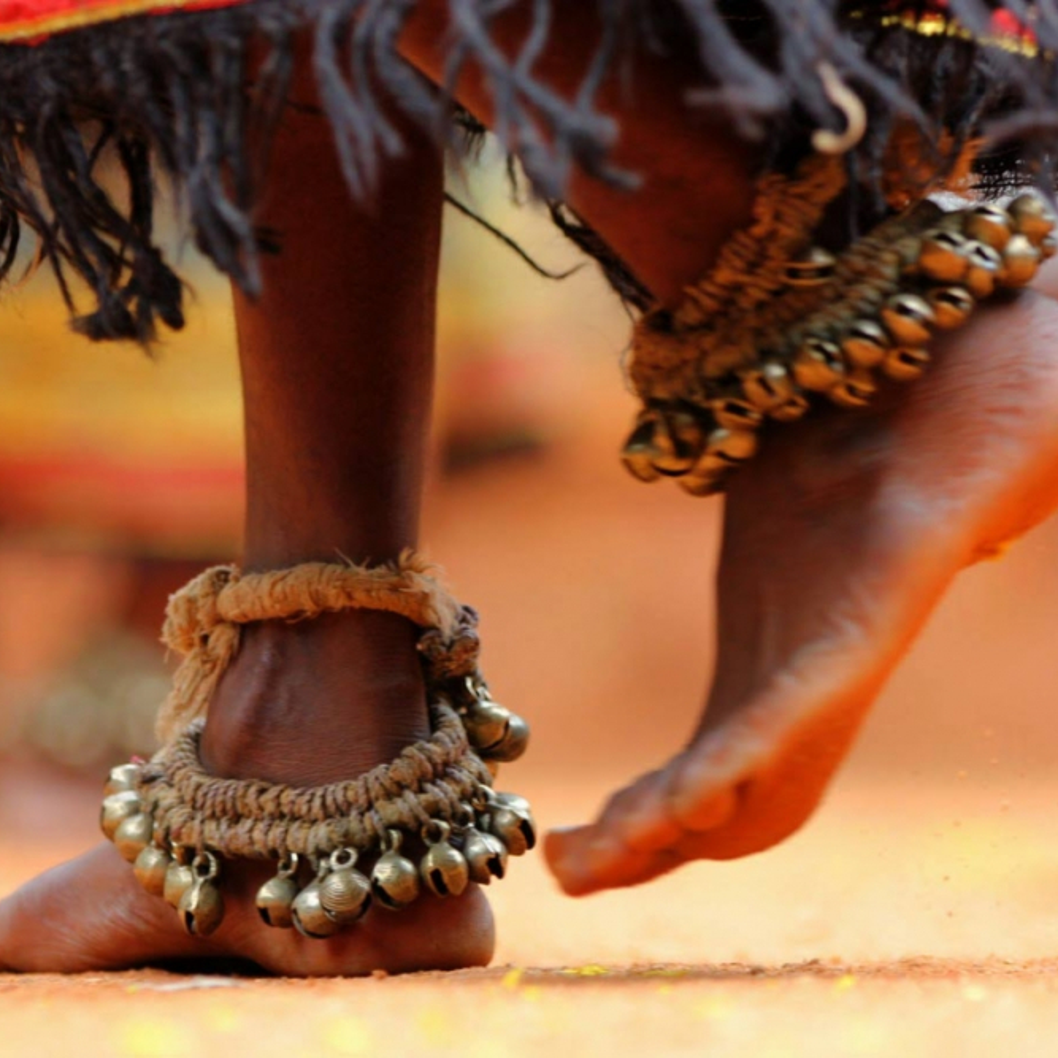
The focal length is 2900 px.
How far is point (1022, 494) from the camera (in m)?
0.749
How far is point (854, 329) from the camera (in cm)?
75.5
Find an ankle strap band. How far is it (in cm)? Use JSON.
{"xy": [295, 601], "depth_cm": 89.7}
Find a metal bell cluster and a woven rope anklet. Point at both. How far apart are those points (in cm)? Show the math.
Metal bell cluster: pixel (325, 870), depth ≈ 87.1 cm
Woven rope anklet: pixel (335, 814), depth ≈ 88.0 cm
Difference in the image plane ≈ 1.6 cm
Depth difference = 88.0 − 87.1 = 0.9 cm
Distance = √(difference in the image plane² + depth difference²) = √(1.6² + 0.9²) = 1.8 cm
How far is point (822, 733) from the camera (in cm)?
73.2
